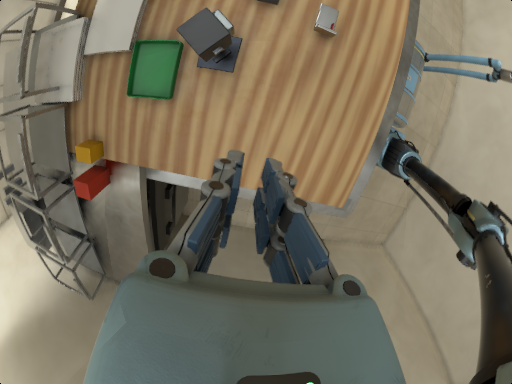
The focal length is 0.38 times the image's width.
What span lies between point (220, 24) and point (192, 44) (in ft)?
0.168

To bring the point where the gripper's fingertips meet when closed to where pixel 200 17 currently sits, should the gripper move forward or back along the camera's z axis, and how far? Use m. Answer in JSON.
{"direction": "forward", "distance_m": 0.044}

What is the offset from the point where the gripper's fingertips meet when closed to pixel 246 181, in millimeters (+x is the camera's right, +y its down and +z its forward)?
(-21, -29, 388)

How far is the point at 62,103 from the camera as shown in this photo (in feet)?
1.181

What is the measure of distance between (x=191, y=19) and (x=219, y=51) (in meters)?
0.073

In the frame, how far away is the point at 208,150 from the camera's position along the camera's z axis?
0.487 metres

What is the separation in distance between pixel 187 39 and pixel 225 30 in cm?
5.8

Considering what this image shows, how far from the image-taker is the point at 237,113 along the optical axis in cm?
44.3

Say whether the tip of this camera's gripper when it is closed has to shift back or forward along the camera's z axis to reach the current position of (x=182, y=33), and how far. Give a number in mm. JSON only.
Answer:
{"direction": "forward", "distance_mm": 54}

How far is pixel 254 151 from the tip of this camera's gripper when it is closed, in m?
0.361

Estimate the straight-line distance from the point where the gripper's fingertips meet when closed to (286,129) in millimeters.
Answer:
364

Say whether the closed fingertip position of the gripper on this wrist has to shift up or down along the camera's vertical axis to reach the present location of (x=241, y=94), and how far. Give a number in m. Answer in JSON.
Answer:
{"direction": "up", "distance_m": 0.233}

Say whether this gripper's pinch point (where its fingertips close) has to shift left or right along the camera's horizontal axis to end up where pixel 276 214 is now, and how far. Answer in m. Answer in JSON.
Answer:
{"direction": "right", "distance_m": 0.017}

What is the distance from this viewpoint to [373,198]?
5.569 ft

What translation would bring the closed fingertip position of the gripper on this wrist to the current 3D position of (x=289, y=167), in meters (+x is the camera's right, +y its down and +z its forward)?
(0.097, -0.066, 0.370)

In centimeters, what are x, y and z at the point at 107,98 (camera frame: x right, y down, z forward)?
(-42.2, -26.6, 38.7)

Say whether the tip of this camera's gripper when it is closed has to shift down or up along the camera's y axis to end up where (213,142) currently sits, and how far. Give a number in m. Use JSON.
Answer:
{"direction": "up", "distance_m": 0.127}

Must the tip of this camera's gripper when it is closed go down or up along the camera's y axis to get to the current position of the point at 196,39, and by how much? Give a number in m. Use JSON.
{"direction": "up", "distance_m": 0.223}

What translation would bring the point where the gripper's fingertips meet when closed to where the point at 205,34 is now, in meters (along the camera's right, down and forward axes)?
(-0.068, -0.229, 0.059)

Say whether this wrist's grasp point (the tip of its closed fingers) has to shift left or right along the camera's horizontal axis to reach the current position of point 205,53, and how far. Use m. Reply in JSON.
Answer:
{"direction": "left", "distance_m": 0.071}
